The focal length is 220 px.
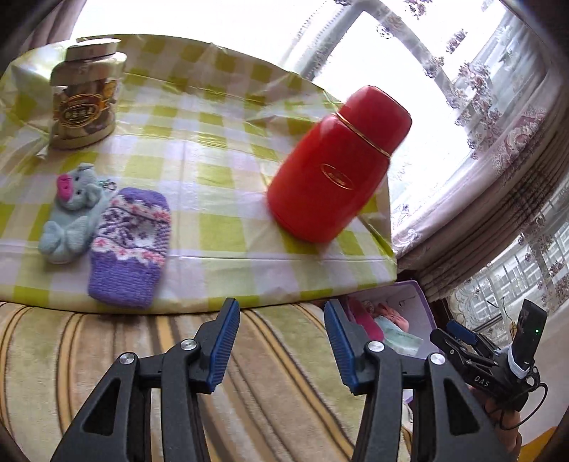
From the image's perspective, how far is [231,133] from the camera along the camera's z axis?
1.388 ft

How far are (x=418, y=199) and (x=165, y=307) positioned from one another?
1386mm

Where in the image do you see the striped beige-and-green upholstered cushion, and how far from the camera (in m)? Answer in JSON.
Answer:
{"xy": [107, 355], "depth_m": 0.104}

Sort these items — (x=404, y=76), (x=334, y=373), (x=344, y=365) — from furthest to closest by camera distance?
(x=404, y=76), (x=334, y=373), (x=344, y=365)

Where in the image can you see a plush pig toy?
[73,210]

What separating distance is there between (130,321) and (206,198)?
0.611ft

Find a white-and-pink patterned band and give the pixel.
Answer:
(130,245)

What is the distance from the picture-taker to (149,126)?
313 millimetres

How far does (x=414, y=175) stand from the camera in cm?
98.1

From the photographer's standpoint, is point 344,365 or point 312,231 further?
point 312,231

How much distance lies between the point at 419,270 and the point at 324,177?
6.109 ft

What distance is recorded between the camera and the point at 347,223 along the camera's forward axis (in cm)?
31.1

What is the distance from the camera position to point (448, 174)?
0.942 meters

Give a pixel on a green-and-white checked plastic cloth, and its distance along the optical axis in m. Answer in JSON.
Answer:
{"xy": [221, 227], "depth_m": 0.264}

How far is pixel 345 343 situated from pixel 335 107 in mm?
622

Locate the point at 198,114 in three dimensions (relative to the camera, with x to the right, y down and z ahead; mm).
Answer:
(-189, -303, 415)

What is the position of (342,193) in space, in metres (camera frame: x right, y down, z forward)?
(0.075, -0.063, 0.253)

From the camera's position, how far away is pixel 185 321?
0.590 feet

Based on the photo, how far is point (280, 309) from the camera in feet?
0.775

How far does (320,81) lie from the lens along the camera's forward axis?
2.036ft
